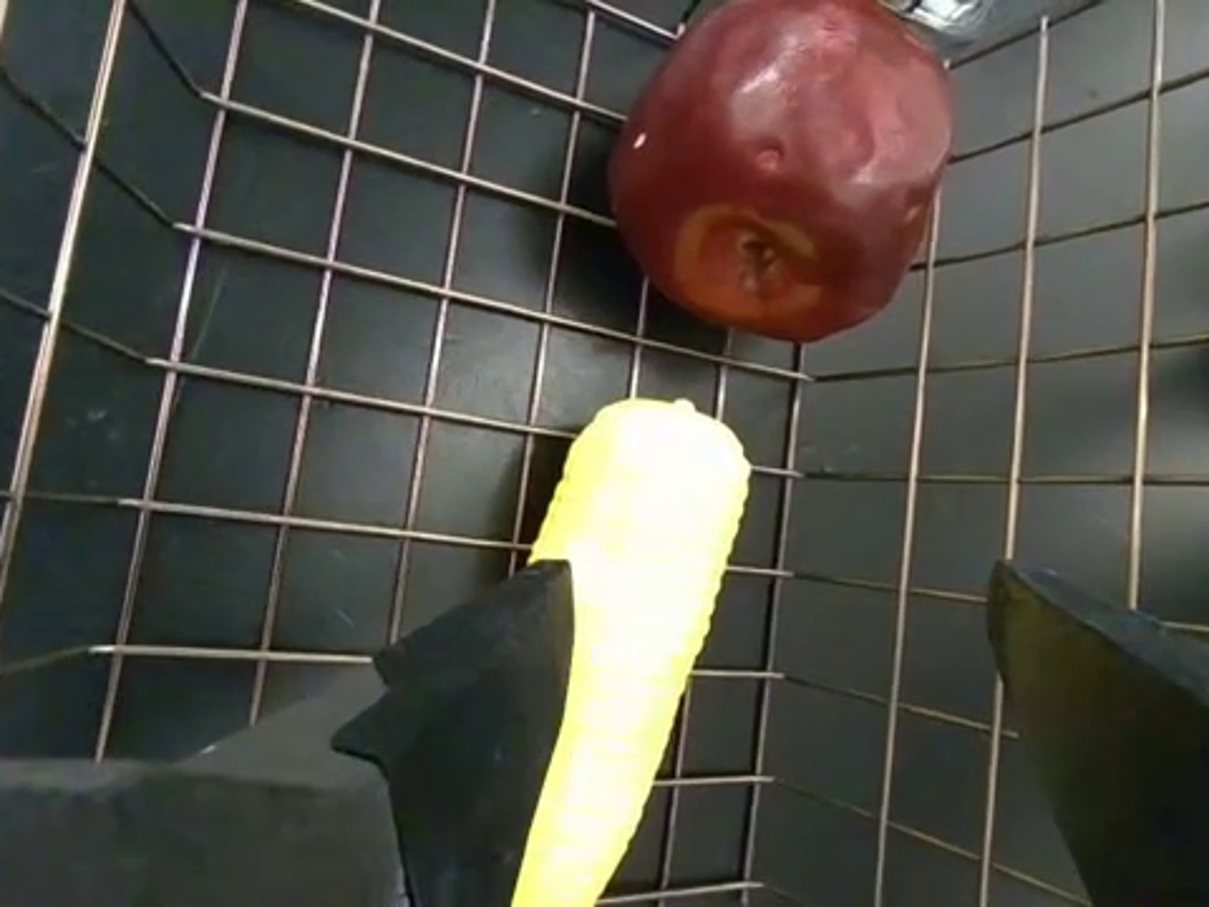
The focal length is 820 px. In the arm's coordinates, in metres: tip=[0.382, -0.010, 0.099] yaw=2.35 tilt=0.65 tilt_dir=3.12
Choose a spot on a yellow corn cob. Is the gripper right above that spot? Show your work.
Yellow corn cob: at (638, 545)
Going straight down, the gripper lands at: (639, 583)
Offset right in the image: about -0.001 m
Offset up in the image: about 0.008 m
Image right, in the arm's axes = (cos(yaw), sin(yaw)) = (cos(2.35), sin(2.35)) = (-0.703, 0.711)
Image up, in the arm's axes = (-sin(yaw), cos(yaw)) = (-0.711, -0.703)
Move = offset right * image right + offset up * image up = -0.001 * (-0.703, 0.711) + 0.008 * (-0.711, -0.703) = (-0.005, -0.006) m
New position = tip + move = (0.382, -0.010) + (-0.005, -0.006) = (0.377, -0.016) m
Length of the move = sqrt((-0.005)^2 + (-0.006)^2) = 0.008 m
Lined up (within 0.02 m)? 0.008 < 0.02, so yes
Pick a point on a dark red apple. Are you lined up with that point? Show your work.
Dark red apple: at (784, 154)
Going straight down, the gripper lands at: (639, 583)
Offset right in the image: about 0.020 m
Offset up in the image: about 0.081 m
Image right, in the arm's axes = (cos(yaw), sin(yaw)) = (cos(2.35), sin(2.35)) = (-0.703, 0.711)
Image up, in the arm's axes = (-sin(yaw), cos(yaw)) = (-0.711, -0.703)
Move = offset right * image right + offset up * image up = 0.020 * (-0.703, 0.711) + 0.081 * (-0.711, -0.703) = (-0.072, -0.043) m
New position = tip + move = (0.382, -0.010) + (-0.072, -0.043) = (0.310, -0.053) m
Length of the move = sqrt((-0.072)^2 + (-0.043)^2) = 0.084 m
Lined up (within 0.02 m)? 0.084 >= 0.02, so no
